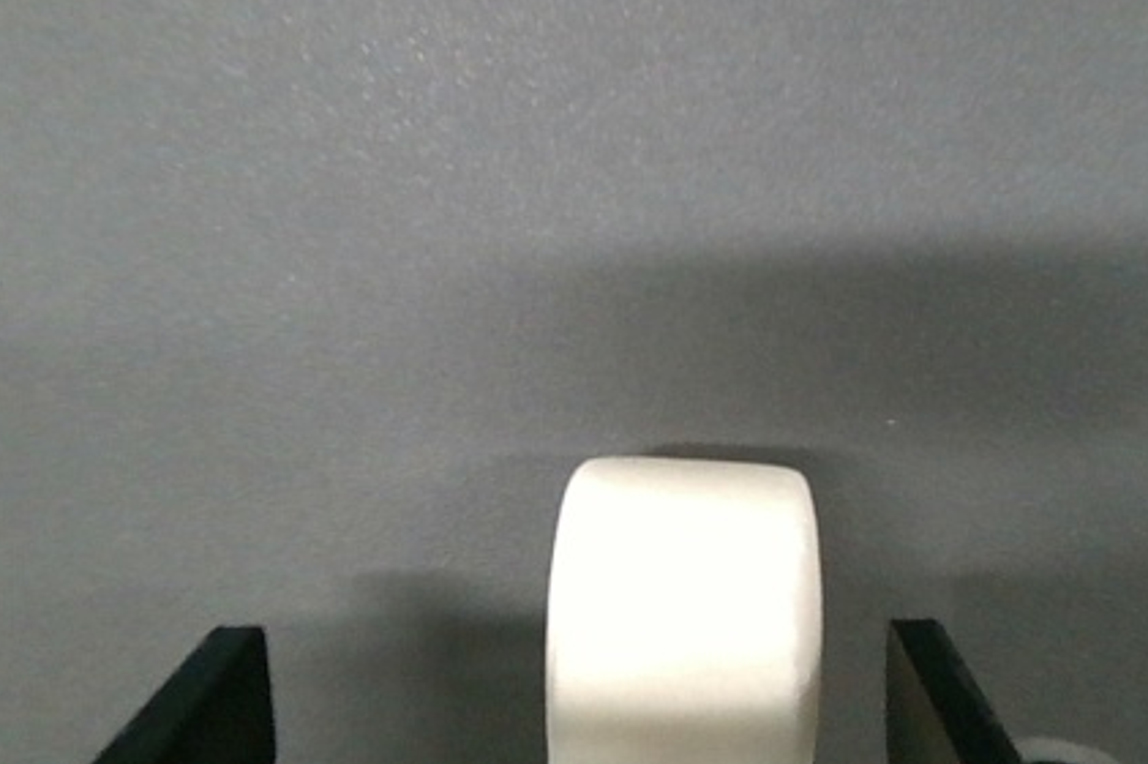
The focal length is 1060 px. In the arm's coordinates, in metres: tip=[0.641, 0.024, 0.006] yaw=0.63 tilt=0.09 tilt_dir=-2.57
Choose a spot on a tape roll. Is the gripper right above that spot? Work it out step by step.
Tape roll: at (685, 705)
Where the gripper would land: (582, 692)
Error right in the image ≈ 0.017 m
Error up in the image ≈ 0.011 m
Image right, in the arm's axes = (cos(yaw), sin(yaw)) = (cos(0.63), sin(0.63)) = (0.808, 0.589)
Image up, in the arm's axes = (-sin(yaw), cos(yaw)) = (-0.589, 0.808)
Move = error right × image right + error up × image up = 0.017 × (0.808, 0.589) + 0.011 × (-0.589, 0.808) = (0.007, 0.019) m
New position = tip + move = (0.641, 0.024) + (0.007, 0.019) = (0.648, 0.043) m
Length of the move = √(0.007² + 0.019²) = 0.02025 m
Lined up (within 0.02 m)? 0.02025 ≥ 0.02, so no
